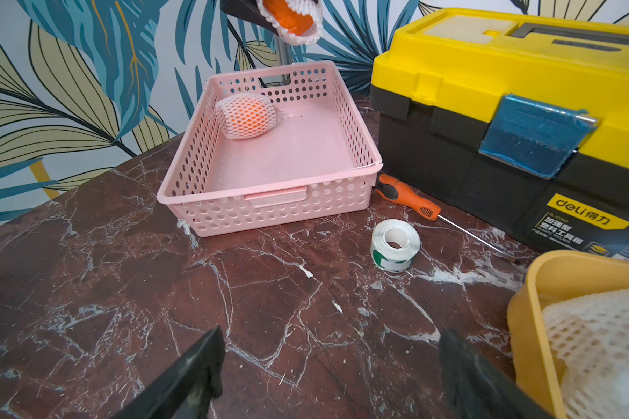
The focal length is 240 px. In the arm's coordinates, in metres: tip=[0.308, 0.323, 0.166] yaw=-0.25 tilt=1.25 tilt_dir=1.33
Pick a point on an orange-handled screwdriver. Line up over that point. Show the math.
Orange-handled screwdriver: at (394, 191)
Going straight down, the gripper lands at: (335, 403)
Error right in the image ≈ 0.084 m
Error up in the image ≈ 0.213 m
Image right, in the arm's axes = (cos(yaw), sin(yaw)) = (cos(-0.25), sin(-0.25)) = (0.969, -0.247)
Image up, in the arm's axes = (-sin(yaw), cos(yaw)) = (0.247, 0.969)
Move = error right * image right + error up * image up = 0.084 * (0.969, -0.247) + 0.213 * (0.247, 0.969) = (0.134, 0.186) m
New position = tip + move = (0.308, 0.323) + (0.134, 0.186) = (0.442, 0.509) m
Distance to move = sqrt(0.134^2 + 0.186^2) = 0.229 m
Lined up before the move (within 0.02 m)? 0.229 >= 0.02, so no
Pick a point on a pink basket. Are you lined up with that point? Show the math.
Pink basket: at (305, 154)
Going straight down, the gripper lands at: (335, 403)
Error right in the image ≈ -0.050 m
Error up in the image ≈ 0.328 m
Image right, in the arm's axes = (cos(yaw), sin(yaw)) = (cos(-0.25), sin(-0.25)) = (0.969, -0.247)
Image up, in the arm's axes = (-sin(yaw), cos(yaw)) = (0.247, 0.969)
Move = error right * image right + error up * image up = -0.050 * (0.969, -0.247) + 0.328 * (0.247, 0.969) = (0.033, 0.330) m
New position = tip + move = (0.308, 0.323) + (0.033, 0.330) = (0.341, 0.653) m
Distance to move = sqrt(0.033^2 + 0.330^2) = 0.332 m
Lined up (within 0.02 m)? 0.332 >= 0.02, so no
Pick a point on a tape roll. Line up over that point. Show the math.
Tape roll: at (394, 259)
Going straight down, the gripper lands at: (335, 403)
Error right in the image ≈ 0.066 m
Error up in the image ≈ 0.113 m
Image right, in the arm's axes = (cos(yaw), sin(yaw)) = (cos(-0.25), sin(-0.25)) = (0.969, -0.247)
Image up, in the arm's axes = (-sin(yaw), cos(yaw)) = (0.247, 0.969)
Move = error right * image right + error up * image up = 0.066 * (0.969, -0.247) + 0.113 * (0.247, 0.969) = (0.092, 0.093) m
New position = tip + move = (0.308, 0.323) + (0.092, 0.093) = (0.400, 0.416) m
Distance to move = sqrt(0.092^2 + 0.093^2) = 0.131 m
Lined up before the move (within 0.02 m)? 0.131 >= 0.02, so no
